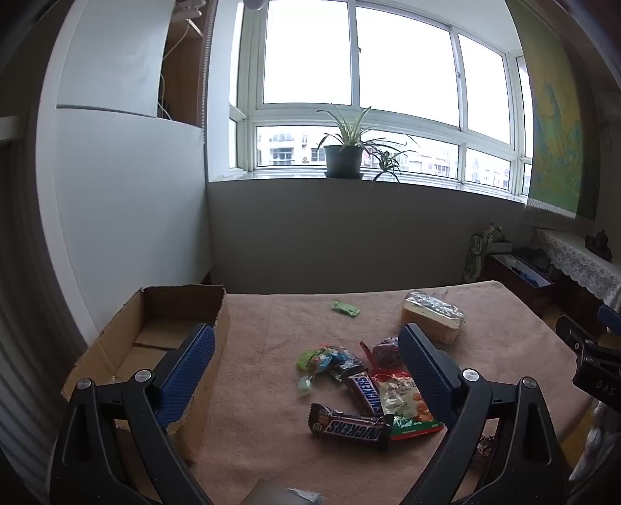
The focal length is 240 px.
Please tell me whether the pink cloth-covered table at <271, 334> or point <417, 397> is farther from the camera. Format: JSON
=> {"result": "pink cloth-covered table at <271, 334>"}
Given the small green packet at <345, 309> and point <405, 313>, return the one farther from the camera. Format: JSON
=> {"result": "small green packet at <345, 309>"}
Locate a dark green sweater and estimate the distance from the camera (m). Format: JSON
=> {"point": null, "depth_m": null}
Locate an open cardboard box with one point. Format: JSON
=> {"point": [155, 330]}
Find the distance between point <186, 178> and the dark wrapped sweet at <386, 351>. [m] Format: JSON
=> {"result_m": 0.686}
